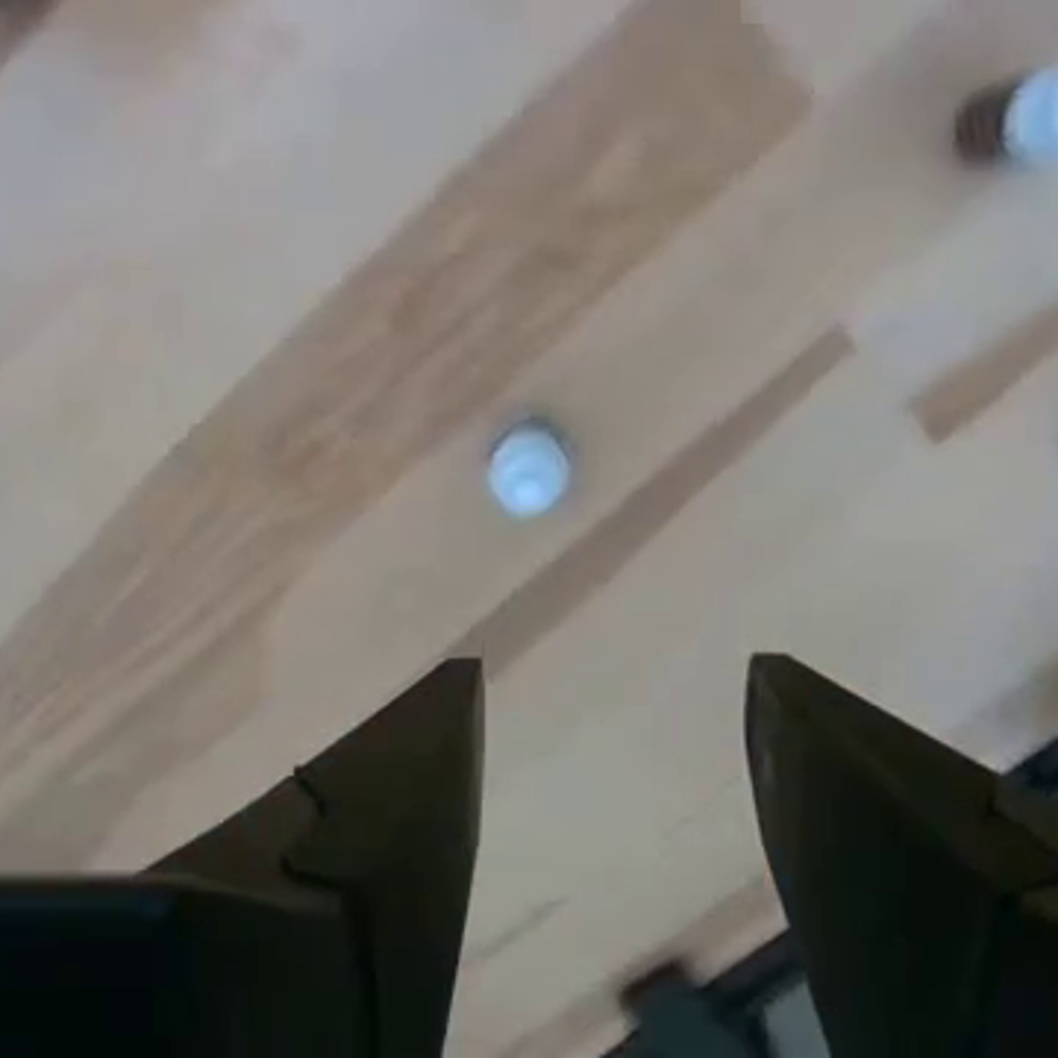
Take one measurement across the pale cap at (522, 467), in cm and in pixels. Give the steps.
Actual size ~ 2.2 cm
Opposite edges: (486, 467), (571, 467)
Apparent size = 571 - 486 = 85 px
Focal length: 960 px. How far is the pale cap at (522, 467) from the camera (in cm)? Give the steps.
Depth = focal length * actual size / apparent size = 960 * 2.2 / 85 = 24.8 cm
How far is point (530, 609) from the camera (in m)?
0.271
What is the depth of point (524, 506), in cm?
24.3
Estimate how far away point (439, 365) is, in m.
0.248
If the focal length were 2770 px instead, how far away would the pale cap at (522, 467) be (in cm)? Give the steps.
Depth = focal length * actual size / apparent size = 2770 * 2.2 / 85 = 71.7 cm
